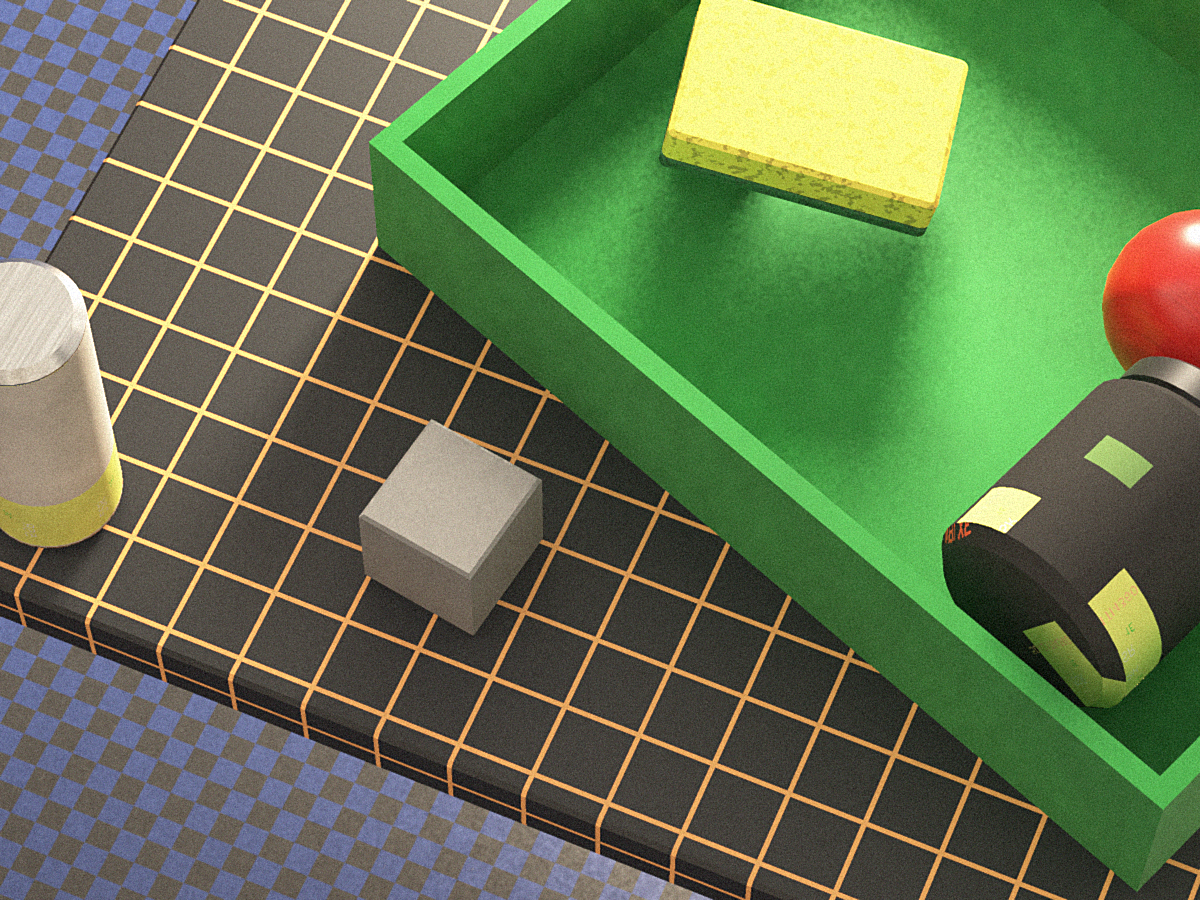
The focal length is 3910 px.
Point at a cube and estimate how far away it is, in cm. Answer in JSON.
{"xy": [452, 526], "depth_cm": 145.2}
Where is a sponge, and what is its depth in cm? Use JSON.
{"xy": [814, 114], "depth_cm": 152.6}
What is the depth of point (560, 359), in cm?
150.6
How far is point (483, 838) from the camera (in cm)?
214.4
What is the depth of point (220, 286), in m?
1.560
